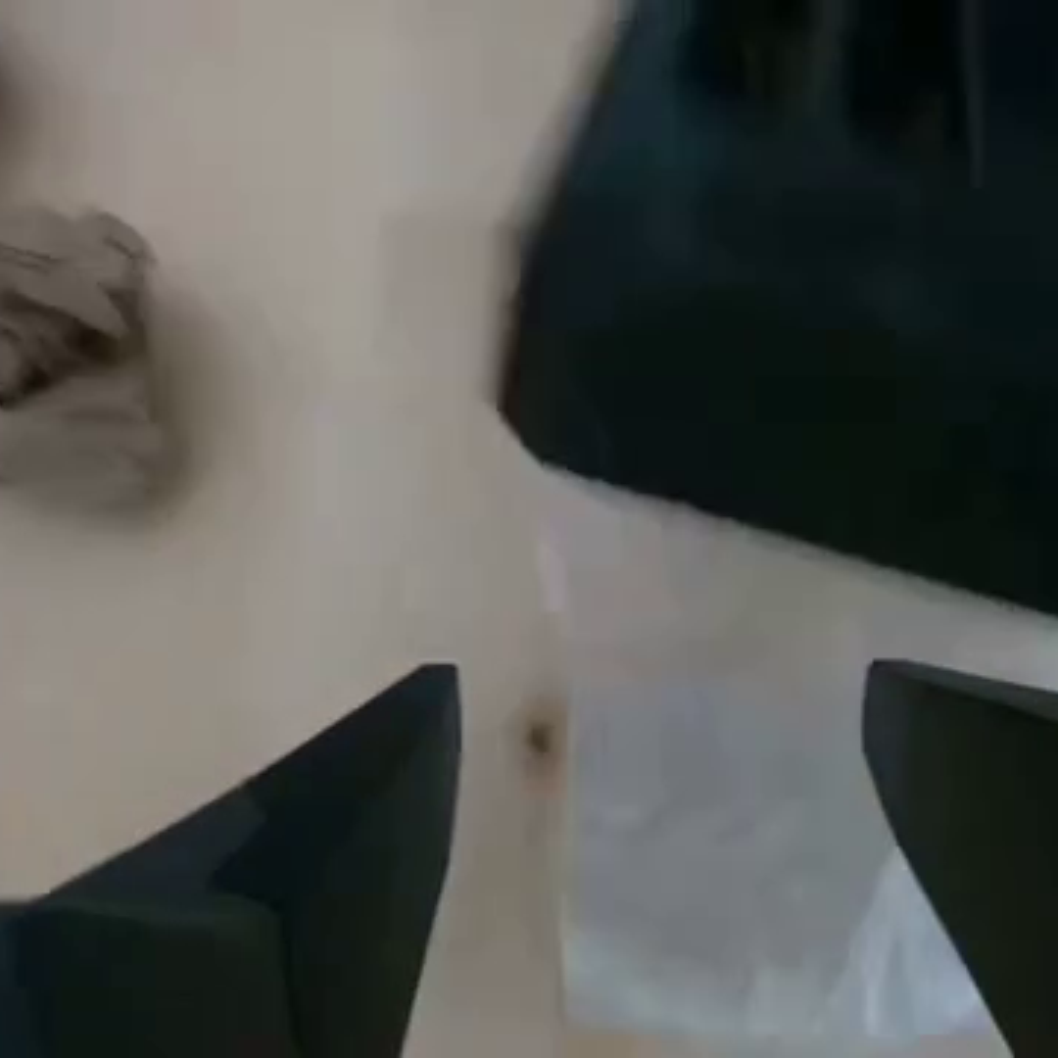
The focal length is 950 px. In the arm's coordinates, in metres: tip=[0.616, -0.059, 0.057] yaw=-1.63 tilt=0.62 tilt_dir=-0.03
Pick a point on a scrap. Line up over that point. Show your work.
Scrap: pixel (715, 824)
Going straight down, the gripper lands at: (636, 728)
Offset right in the picture ≈ 0.013 m
Offset up in the picture ≈ -0.016 m
Picture right, in the arm's axes = (cos(yaw), sin(yaw)) = (cos(-1.63), sin(-1.63)) = (-0.059, -0.998)
Picture up, in the arm's axes = (-sin(yaw), cos(yaw)) = (0.998, -0.059)
Move = offset right × picture right + offset up × picture up = 0.013 × (-0.059, -0.998) + (-0.016) × (0.998, -0.059) = (-0.017, -0.012) m
Target = tip + move = (0.616, -0.059) + (-0.017, -0.012) = (0.599, -0.071) m
Length of the move = √((-0.017)² + (-0.012)²) = 0.021 m
Already lined up (within 0.02 m)? 0.021 ≥ 0.02, so no
